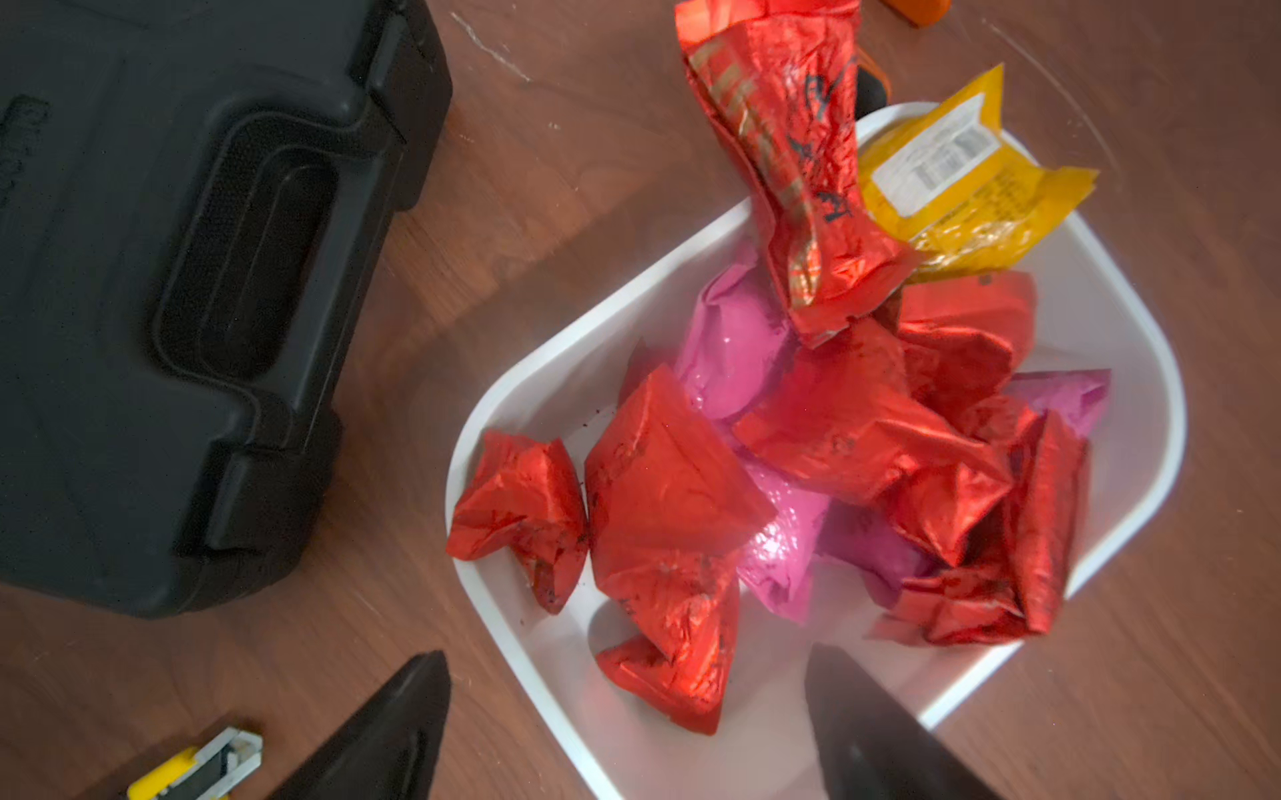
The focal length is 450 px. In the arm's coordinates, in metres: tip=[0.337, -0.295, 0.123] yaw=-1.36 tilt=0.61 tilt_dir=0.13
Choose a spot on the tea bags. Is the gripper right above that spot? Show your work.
Tea bags: at (665, 485)
Where the gripper would land: (623, 598)
Offset right in the image: about 0.011 m
Offset up in the image: about 0.034 m
Image right, in the arm's axes = (cos(yaw), sin(yaw)) = (cos(-1.36), sin(-1.36)) = (0.209, -0.978)
Image up, in the arm's axes = (-sin(yaw), cos(yaw)) = (0.978, 0.209)
Move = offset right * image right + offset up * image up = 0.011 * (0.209, -0.978) + 0.034 * (0.978, 0.209) = (0.036, -0.004) m
New position = tip + move = (0.337, -0.295) + (0.036, -0.004) = (0.373, -0.299) m
Distance to move = sqrt(0.036^2 + (-0.004)^2) = 0.036 m
Lined up (within 0.02 m)? 0.036 >= 0.02, so no
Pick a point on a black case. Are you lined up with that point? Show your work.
Black case: at (105, 311)
Where the gripper would land: (623, 598)
Offset right in the image: about -0.165 m
Offset up in the image: about 0.088 m
Image right, in the arm's axes = (cos(yaw), sin(yaw)) = (cos(-1.36), sin(-1.36)) = (0.209, -0.978)
Image up, in the arm's axes = (-sin(yaw), cos(yaw)) = (0.978, 0.209)
Move = offset right * image right + offset up * image up = -0.165 * (0.209, -0.978) + 0.088 * (0.978, 0.209) = (0.052, 0.180) m
New position = tip + move = (0.337, -0.295) + (0.052, 0.180) = (0.389, -0.115) m
Distance to move = sqrt(0.052^2 + 0.180^2) = 0.187 m
Lined up (within 0.02 m)? 0.187 >= 0.02, so no
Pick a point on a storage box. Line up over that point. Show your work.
Storage box: at (1135, 325)
Where the gripper would land: (623, 598)
Offset right in the image: about 0.184 m
Offset up in the image: about 0.087 m
Image right, in the arm's axes = (cos(yaw), sin(yaw)) = (cos(-1.36), sin(-1.36)) = (0.209, -0.978)
Image up, in the arm's axes = (-sin(yaw), cos(yaw)) = (0.978, 0.209)
Move = offset right * image right + offset up * image up = 0.184 * (0.209, -0.978) + 0.087 * (0.978, 0.209) = (0.124, -0.162) m
New position = tip + move = (0.337, -0.295) + (0.124, -0.162) = (0.461, -0.457) m
Distance to move = sqrt(0.124^2 + (-0.162)^2) = 0.204 m
Lined up to begin with (within 0.02 m)? 0.204 >= 0.02, so no
